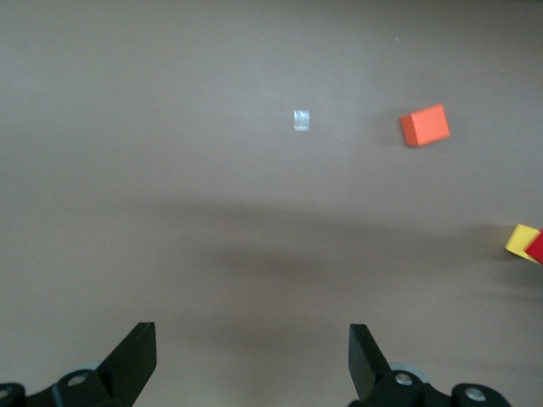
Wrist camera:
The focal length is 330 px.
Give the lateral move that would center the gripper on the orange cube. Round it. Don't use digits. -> Right twenty-four centimetres
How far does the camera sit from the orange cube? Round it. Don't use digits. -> Forty-nine centimetres
